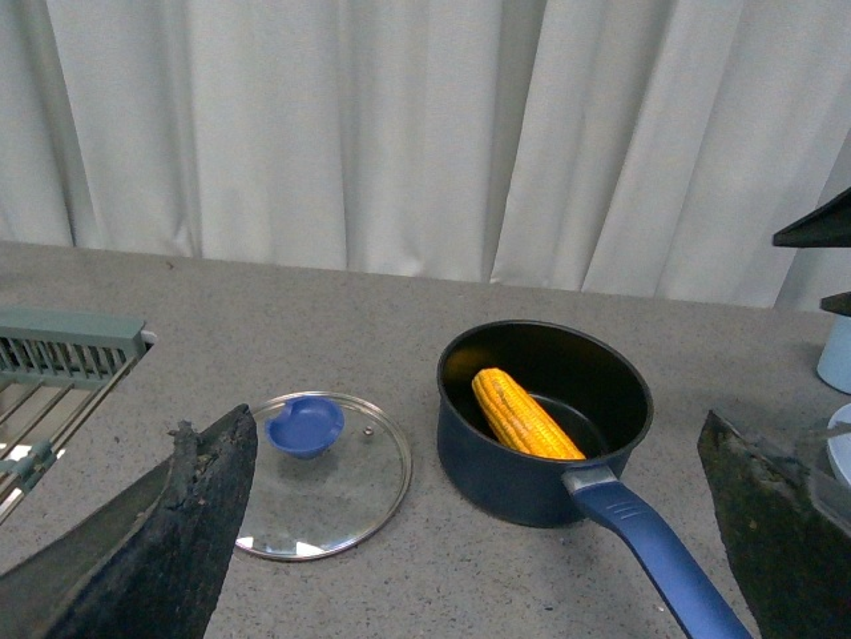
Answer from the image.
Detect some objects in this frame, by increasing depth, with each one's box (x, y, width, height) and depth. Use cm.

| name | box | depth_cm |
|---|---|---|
| glass pot lid | [237, 391, 175, 169] | 41.3 |
| yellow corn cob | [472, 369, 113, 90] | 42.9 |
| black pot | [437, 321, 313, 318] | 47.7 |
| white plate | [827, 403, 24, 84] | 48.6 |
| light blue cup | [816, 316, 35, 78] | 57.6 |
| green dish rack | [0, 308, 148, 215] | 62.4 |

